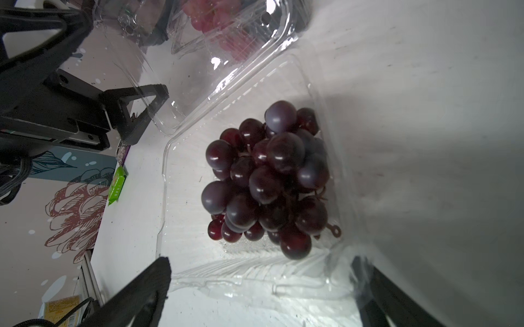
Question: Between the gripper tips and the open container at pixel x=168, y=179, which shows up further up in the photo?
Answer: the open container at pixel x=168, y=179

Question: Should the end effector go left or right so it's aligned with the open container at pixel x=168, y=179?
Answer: left

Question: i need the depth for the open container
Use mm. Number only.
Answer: 304

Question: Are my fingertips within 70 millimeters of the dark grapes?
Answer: yes

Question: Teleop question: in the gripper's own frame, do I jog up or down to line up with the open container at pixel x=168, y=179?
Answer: down

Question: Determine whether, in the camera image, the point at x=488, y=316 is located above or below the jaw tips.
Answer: below

